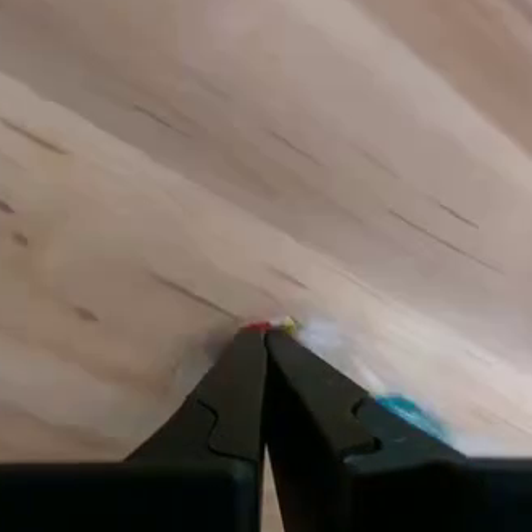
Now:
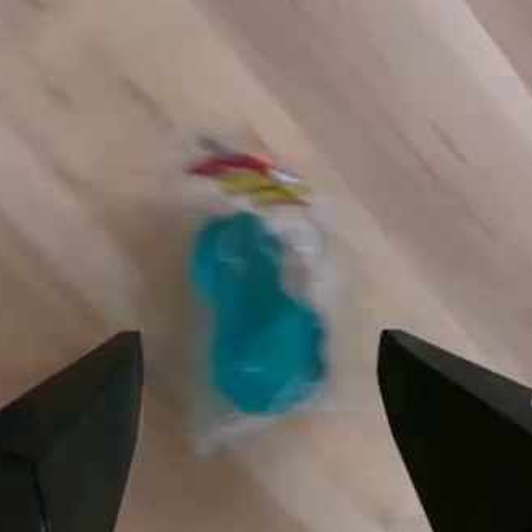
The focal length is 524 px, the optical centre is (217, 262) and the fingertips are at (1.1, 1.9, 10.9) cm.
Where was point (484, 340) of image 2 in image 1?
[503, 351]
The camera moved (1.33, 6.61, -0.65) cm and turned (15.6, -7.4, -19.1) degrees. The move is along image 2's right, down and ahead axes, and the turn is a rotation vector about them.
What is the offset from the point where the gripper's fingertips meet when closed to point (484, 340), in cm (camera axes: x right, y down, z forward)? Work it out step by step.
Match in image 1: (503, 351)
Lens distortion: small
With the camera's turn undone = (503, 351) rotated by (-15.6, 7.4, 19.1) degrees = (558, 648)
Disparity in y = 648 − 340 = 308 px
Pixels from centre = 648 − 262 = 386 px
Depth = (focal length × move down − pixels from centre × move ahead) / disparity = (524 × 6.61 − 386 × (-0.65)) / 308 = (3463.64 − (-250.9)) / 308 = 3714.54 / 308 = 12.1 cm
Right of the camera = (x − centre x) × depth / focal length = (484 − 217) × 12.1 / 524 = 6.2 cm
Down from the camera = (y − centre y) × depth / focal length = (340 − 262) × 12.1 / 524 = 1.8 cm
From the fingertips = (right, down, depth) − fingertips = (6.2, 1.8, 12.1) − (1.1, 1.9, 10.9) = (5.1, -0.1, 1.2) cm
Between the fingers? no
